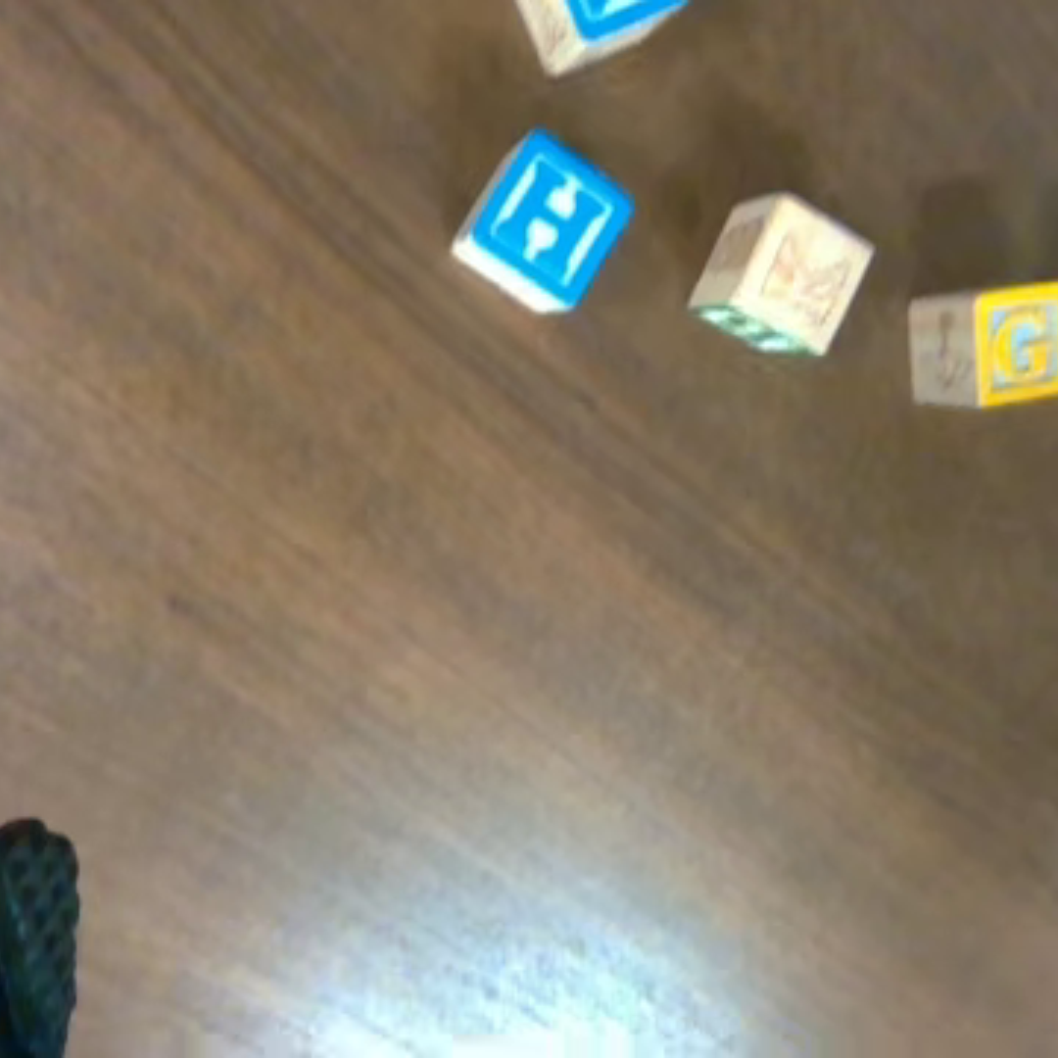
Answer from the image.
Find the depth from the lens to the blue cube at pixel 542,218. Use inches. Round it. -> Depth: 9 in.
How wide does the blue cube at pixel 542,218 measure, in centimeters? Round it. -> roughly 3 cm
